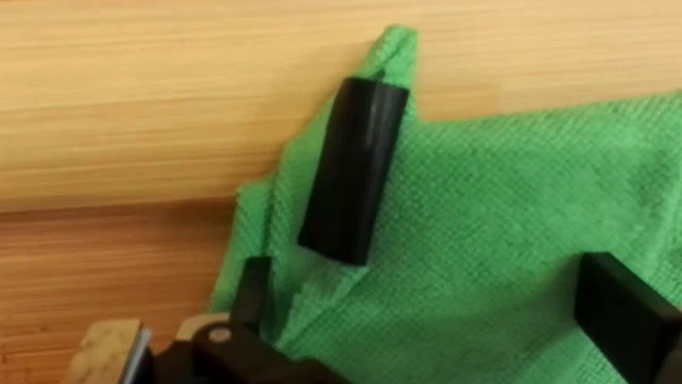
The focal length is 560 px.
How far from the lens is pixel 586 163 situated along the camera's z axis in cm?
15.8

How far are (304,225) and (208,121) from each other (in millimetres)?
43

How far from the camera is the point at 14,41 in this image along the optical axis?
159mm

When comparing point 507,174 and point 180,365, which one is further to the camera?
point 507,174

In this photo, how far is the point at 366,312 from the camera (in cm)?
16.3

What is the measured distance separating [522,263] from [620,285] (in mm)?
29

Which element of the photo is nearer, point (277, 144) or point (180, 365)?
point (180, 365)

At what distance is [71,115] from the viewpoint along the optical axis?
0.537 feet

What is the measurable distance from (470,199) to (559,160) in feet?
0.09

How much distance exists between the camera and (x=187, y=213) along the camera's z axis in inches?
6.82

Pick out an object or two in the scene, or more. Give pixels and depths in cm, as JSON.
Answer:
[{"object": "green towel", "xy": [501, 191], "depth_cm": 15.8}]

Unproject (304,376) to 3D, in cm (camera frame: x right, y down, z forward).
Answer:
(-0.6, 3.1, 9.2)

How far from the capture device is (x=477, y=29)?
166 millimetres

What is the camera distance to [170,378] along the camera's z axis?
0.11m

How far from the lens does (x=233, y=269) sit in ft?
0.52

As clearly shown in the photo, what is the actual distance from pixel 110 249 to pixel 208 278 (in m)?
0.03

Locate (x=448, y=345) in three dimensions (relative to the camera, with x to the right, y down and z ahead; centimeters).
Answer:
(3.2, 4.6, 16.5)
